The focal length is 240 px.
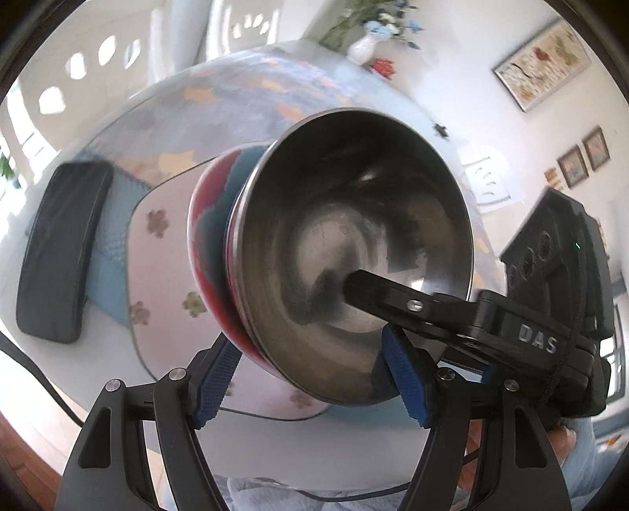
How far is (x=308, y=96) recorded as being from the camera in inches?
14.14

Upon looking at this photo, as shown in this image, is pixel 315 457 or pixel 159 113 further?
pixel 159 113

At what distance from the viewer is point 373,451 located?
0.563 ft

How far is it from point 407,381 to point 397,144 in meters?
0.10

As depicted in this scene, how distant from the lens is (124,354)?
4.67 inches

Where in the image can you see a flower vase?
(364,47)

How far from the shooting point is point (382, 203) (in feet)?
0.41

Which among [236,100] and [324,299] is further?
[236,100]

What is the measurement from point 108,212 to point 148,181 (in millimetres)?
46

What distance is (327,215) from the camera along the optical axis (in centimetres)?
12.4

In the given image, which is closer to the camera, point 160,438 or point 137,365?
point 160,438

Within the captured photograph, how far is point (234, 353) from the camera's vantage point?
0.306 feet

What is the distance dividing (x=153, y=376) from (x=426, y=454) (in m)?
0.16

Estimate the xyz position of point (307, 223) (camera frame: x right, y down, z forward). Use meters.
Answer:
(-0.002, -0.019, 0.118)

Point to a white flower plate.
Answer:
[165, 244]

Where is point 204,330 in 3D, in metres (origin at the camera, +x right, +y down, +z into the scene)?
(-0.070, 0.044, 0.142)

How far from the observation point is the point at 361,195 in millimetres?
125

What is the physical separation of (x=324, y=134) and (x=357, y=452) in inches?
9.37

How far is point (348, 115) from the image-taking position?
85 mm
